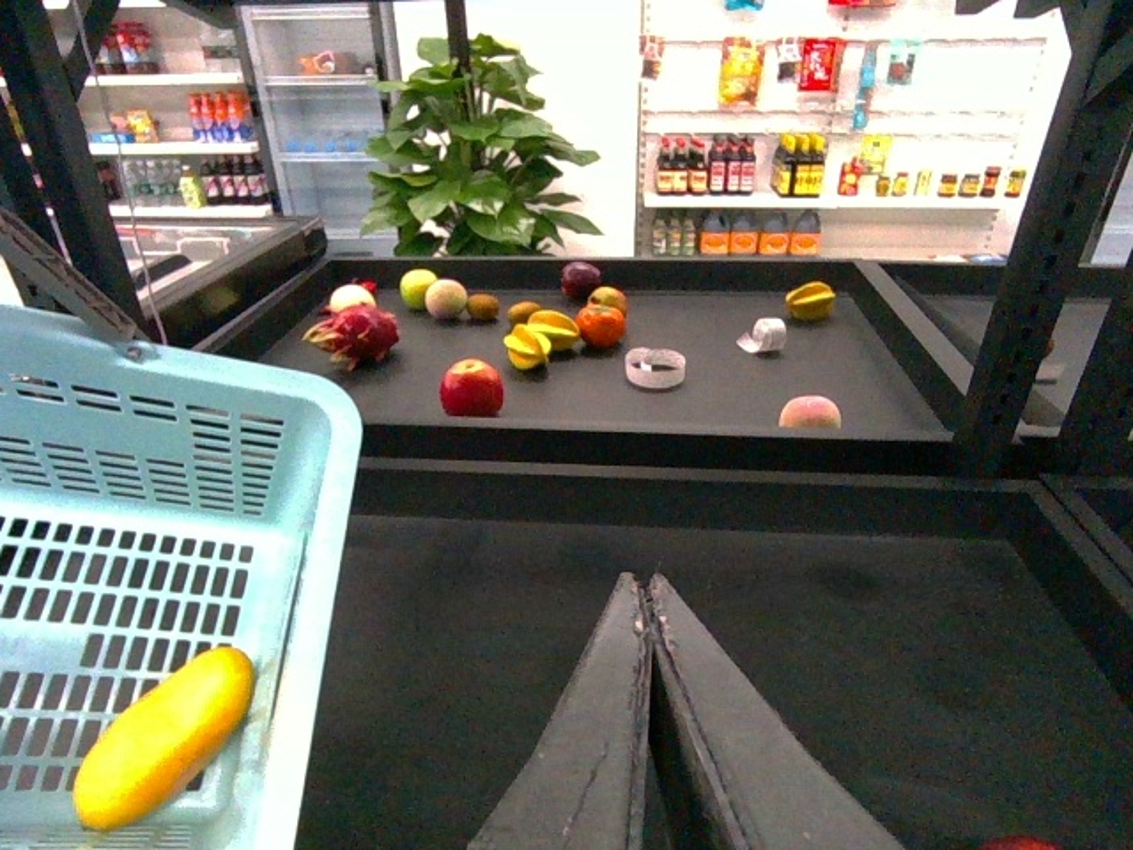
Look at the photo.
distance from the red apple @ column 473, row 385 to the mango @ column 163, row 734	66.5 cm
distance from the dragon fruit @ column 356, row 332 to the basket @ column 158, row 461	76.7 cm
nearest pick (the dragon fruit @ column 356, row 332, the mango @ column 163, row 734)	The mango
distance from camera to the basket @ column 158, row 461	45.8 cm
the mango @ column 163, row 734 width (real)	5.7 cm
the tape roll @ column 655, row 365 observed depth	117.1 cm
